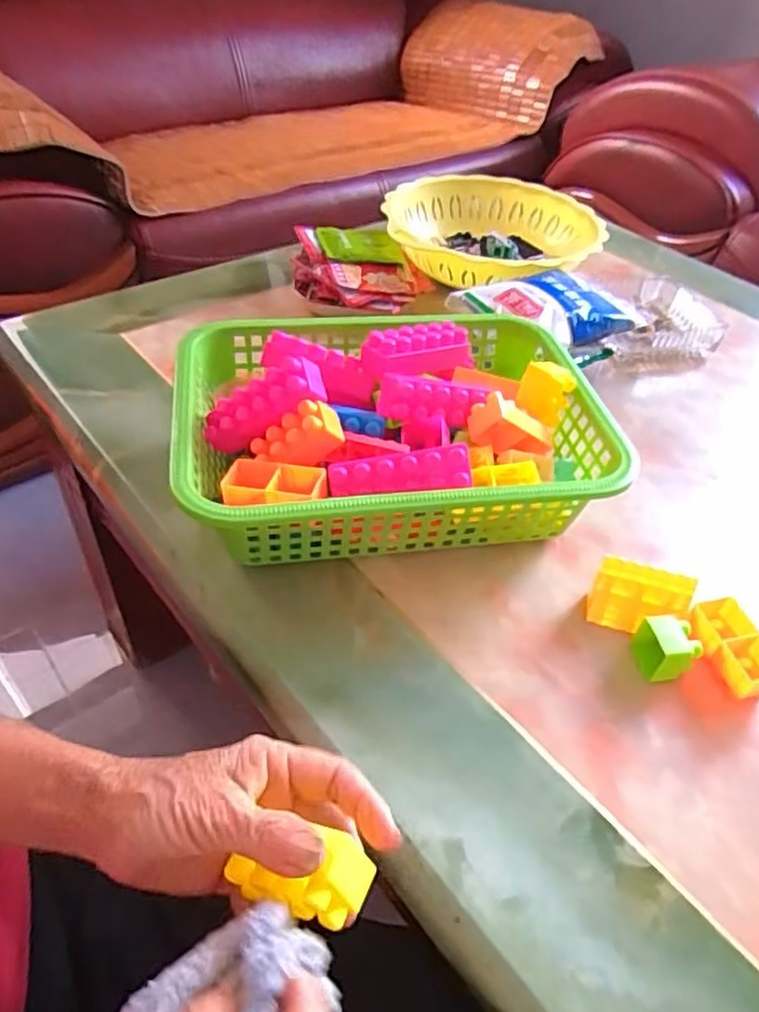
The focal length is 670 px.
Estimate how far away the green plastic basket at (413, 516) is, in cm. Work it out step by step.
Endpoints: (168, 458), (634, 452)
Real size: about 34.3 cm
Apparent size = sqrt((634 - 168)^2 + (458 - 452)^2) = 466 px
Depth = focal length * real size / apparent size = 670 * 34.3 / 466 = 49.3 cm
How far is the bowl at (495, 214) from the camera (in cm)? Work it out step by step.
Endpoints: (393, 241), (585, 205)
Real size: about 22.7 cm
Apparent size = sqrt((585 - 393)^2 + (241 - 205)^2) = 195 px
Depth = focal length * real size / apparent size = 670 * 22.7 / 195 = 78.0 cm
